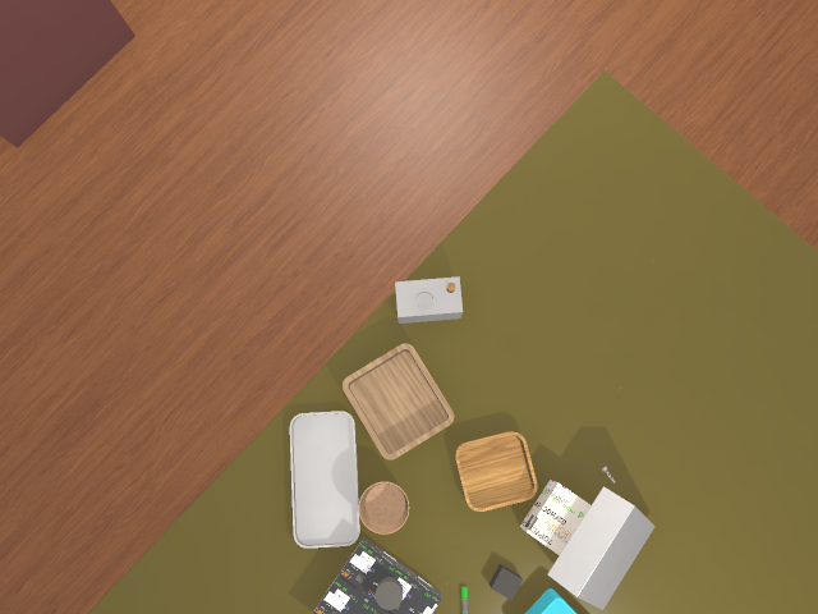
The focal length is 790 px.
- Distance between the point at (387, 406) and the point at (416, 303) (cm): 14
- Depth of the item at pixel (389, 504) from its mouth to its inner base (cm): 5
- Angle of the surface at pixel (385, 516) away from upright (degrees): 90
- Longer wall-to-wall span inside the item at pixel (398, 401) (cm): 11
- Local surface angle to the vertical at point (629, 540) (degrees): 35
